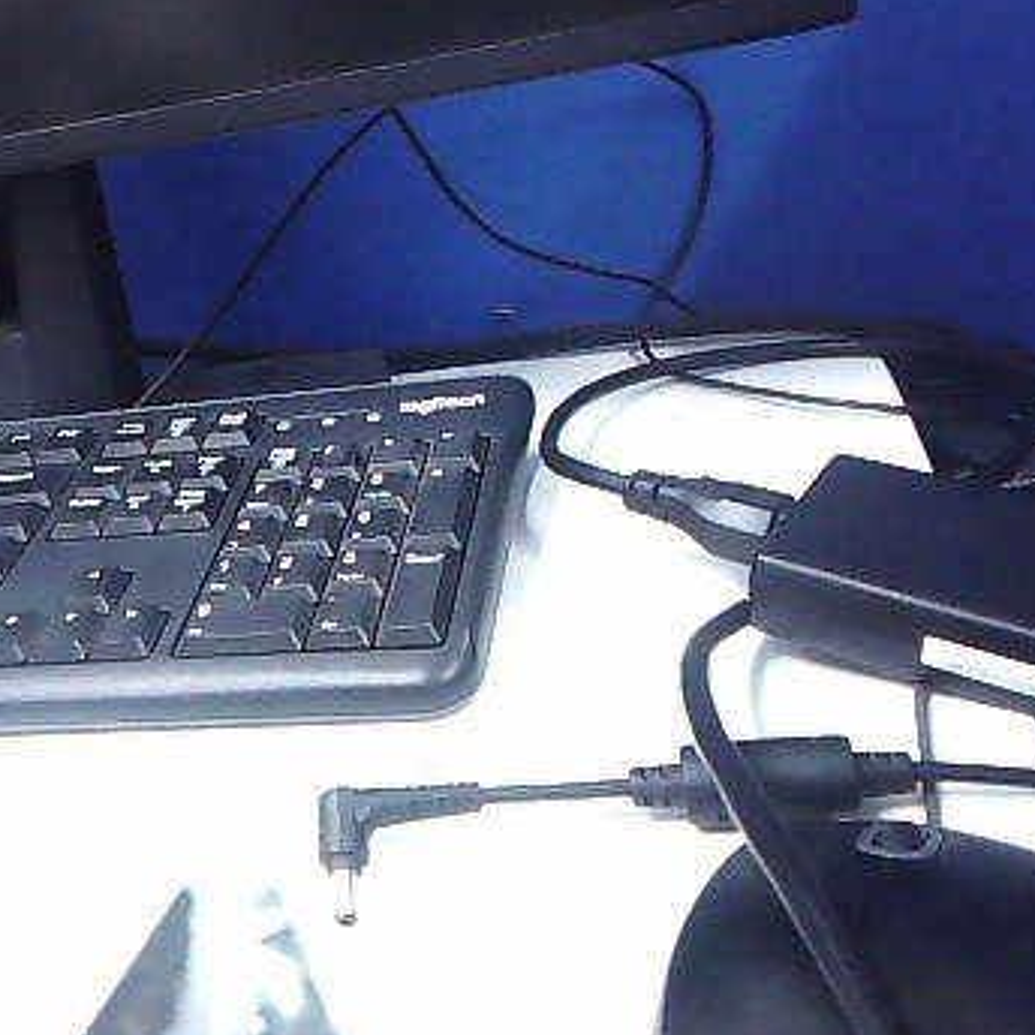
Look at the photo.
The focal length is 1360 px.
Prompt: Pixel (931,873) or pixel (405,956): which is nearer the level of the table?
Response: pixel (405,956)

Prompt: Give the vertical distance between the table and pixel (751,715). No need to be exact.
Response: ~0 cm

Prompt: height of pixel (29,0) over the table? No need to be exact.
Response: ~18 cm

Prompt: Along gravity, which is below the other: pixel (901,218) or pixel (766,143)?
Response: pixel (901,218)

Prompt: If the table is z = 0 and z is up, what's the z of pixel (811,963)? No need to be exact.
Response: ~4 cm

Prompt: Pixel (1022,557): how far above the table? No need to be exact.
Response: ~2 cm

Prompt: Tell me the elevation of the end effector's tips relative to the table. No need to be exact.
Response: ~14 cm

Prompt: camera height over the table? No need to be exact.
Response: ~21 cm

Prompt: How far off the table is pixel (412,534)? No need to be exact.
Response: ~2 cm

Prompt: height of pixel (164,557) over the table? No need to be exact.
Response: ~2 cm

